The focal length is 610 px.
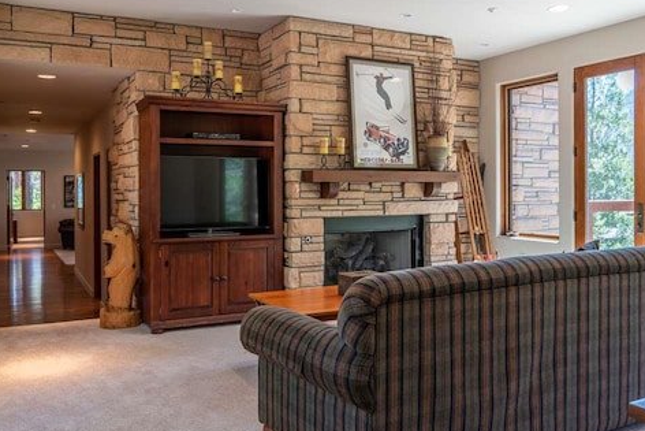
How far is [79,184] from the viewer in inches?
377

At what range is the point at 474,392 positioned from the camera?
2311mm

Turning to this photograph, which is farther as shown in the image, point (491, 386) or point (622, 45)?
point (622, 45)

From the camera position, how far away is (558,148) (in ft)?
21.4

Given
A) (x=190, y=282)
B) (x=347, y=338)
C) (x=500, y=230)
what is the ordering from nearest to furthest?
(x=347, y=338) < (x=190, y=282) < (x=500, y=230)

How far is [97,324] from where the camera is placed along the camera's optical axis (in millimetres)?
5551

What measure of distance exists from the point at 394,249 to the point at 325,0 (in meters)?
2.59

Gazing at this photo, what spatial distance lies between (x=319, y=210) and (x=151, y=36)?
222 centimetres

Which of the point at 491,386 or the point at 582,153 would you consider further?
the point at 582,153

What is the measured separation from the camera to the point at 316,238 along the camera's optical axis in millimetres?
5676

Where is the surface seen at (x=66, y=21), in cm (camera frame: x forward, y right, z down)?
(525, -222, -168)

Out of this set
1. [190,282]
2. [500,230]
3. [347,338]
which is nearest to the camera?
[347,338]

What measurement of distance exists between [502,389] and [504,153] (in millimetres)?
5182

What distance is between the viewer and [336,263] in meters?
6.02

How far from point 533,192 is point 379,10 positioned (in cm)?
294

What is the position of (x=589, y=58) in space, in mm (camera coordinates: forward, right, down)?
(6025, 2648, -1558)

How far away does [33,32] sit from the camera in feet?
16.8

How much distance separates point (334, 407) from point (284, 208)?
3406mm

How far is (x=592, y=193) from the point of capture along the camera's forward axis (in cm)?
608

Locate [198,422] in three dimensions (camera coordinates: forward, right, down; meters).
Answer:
(3.11, -0.63, 1.05)

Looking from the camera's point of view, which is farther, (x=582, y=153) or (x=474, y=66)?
(x=474, y=66)

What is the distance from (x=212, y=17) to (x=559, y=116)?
366 cm

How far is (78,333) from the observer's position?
17.1 feet
